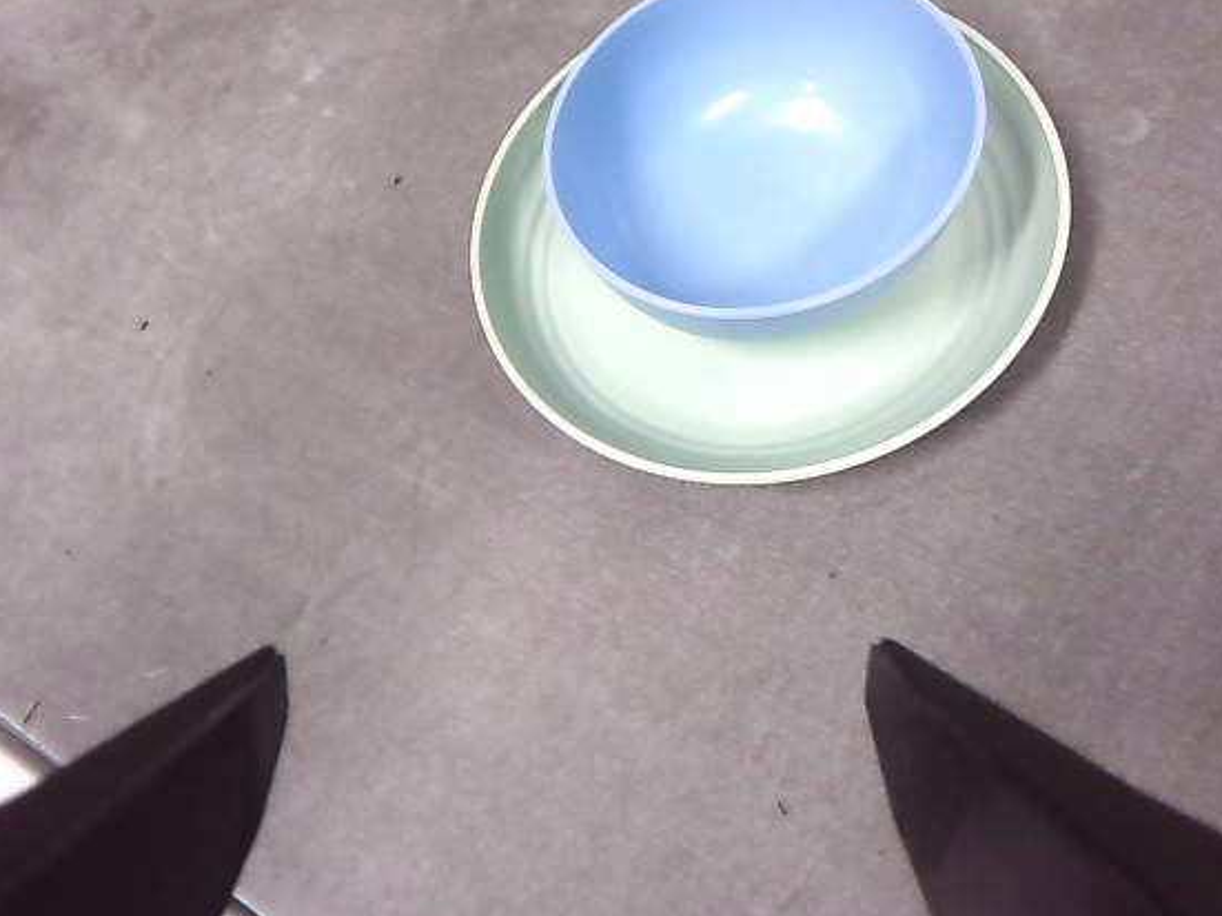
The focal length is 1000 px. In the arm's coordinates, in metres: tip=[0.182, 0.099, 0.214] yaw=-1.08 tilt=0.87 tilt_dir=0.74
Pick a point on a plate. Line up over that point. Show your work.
Plate: at (808, 395)
Spot straight below the gripper: (766, 829)
Gap right in the image: about 0.026 m
Gap up in the image: about 0.133 m
Image right, in the arm's axes = (cos(yaw), sin(yaw)) = (cos(-1.08), sin(-1.08)) = (0.471, -0.882)
Image up, in the arm's axes = (-sin(yaw), cos(yaw)) = (0.882, 0.471)
Move = gap right * image right + gap up * image up = 0.026 * (0.471, -0.882) + 0.133 * (0.882, 0.471) = (0.130, 0.040) m
Goal = tip + move = (0.182, 0.099) + (0.130, 0.040) = (0.312, 0.139) m
Length of the move = sqrt(0.130^2 + 0.040^2) = 0.136 m
Lined up before moving (within 0.02 m)? 0.136 >= 0.02, so no
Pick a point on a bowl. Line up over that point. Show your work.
Bowl: at (764, 140)
Spot straight below the gripper: (766, 829)
Gap right in the image: about 0.020 m
Gap up in the image: about 0.241 m
Image right, in the arm's axes = (cos(yaw), sin(yaw)) = (cos(-1.08), sin(-1.08)) = (0.471, -0.882)
Image up, in the arm's axes = (-sin(yaw), cos(yaw)) = (0.882, 0.471)
Move = gap right * image right + gap up * image up = 0.020 * (0.471, -0.882) + 0.241 * (0.882, 0.471) = (0.222, 0.096) m
Goal = tip + move = (0.182, 0.099) + (0.222, 0.096) = (0.404, 0.195) m
Length of the move = sqrt(0.222^2 + 0.096^2) = 0.242 m
Lined up before moving (within 0.02 m)? 0.242 >= 0.02, so no
